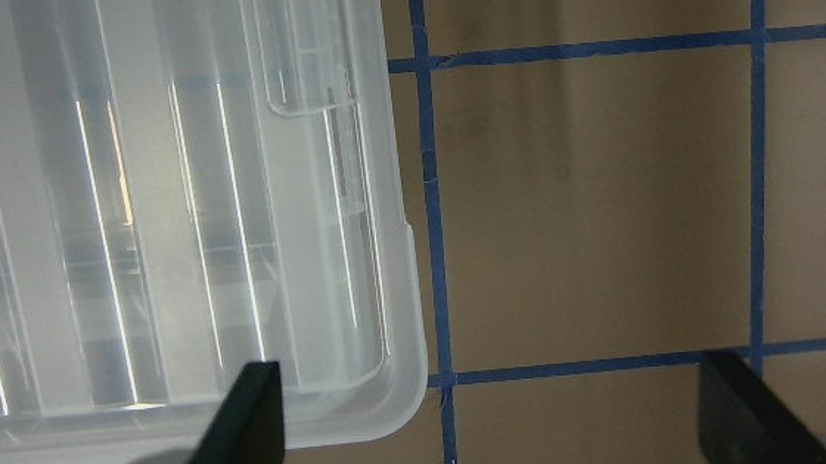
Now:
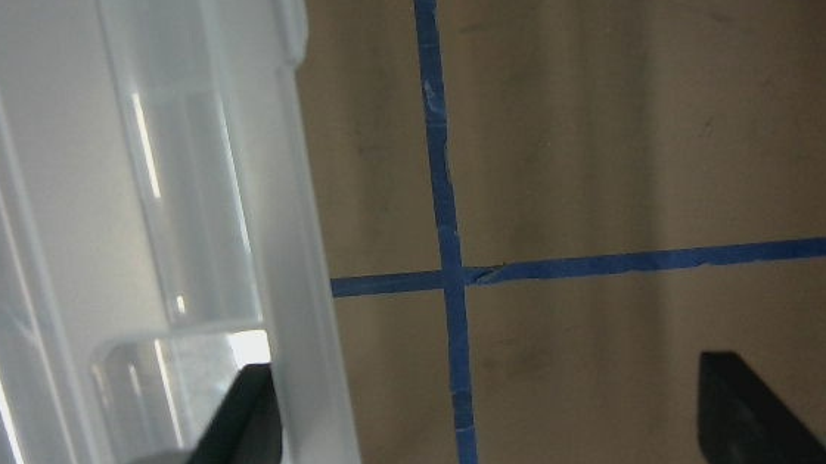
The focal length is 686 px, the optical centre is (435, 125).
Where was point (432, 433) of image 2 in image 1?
[407, 184]
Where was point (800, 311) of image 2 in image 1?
[662, 90]
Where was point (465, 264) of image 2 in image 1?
[431, 53]
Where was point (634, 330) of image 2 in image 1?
[548, 104]
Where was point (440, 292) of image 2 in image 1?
[413, 74]
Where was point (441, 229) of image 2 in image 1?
[414, 26]
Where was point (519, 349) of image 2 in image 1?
[468, 118]
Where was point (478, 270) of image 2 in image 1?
[440, 58]
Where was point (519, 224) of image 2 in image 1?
[468, 24]
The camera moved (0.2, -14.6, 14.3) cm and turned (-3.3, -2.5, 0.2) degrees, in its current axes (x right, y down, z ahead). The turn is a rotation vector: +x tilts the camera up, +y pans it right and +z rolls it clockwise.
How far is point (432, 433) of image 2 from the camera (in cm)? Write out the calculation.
Same point in image 1: (407, 184)
Lens distortion: small
Corrected for the turn = (407, 184) rotated by (3.3, 2.5, -0.2) degrees = (437, 144)
Shift in y = 144 - 433 = -289 px
Pixels from centre = 144 - 125 = 19 px
Depth = (focal length * move down - pixels from centre * move ahead) / shift = (686 * (-14.6) - 19 * 14.3) / (-289) = (-10015.6 - 271.7) / (-289) = -10287.3 / (-289) = 35.6 cm
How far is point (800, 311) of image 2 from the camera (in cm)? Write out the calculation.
Same point in image 1: (662, 90)
Lens distortion: small
Corrected for the turn = (662, 90) rotated by (3.3, 2.5, -0.2) degrees = (697, 48)
Shift in y = 48 - 311 = -263 px
Pixels from centre = 48 - 125 = -77 px
Depth = (focal length * move down - pixels from centre * move ahead) / shift = (686 * (-14.6) - (-77) * 14.3) / (-263) = (-10015.6 - (-1101.1)) / (-263) = -8914.5 / (-263) = 33.9 cm
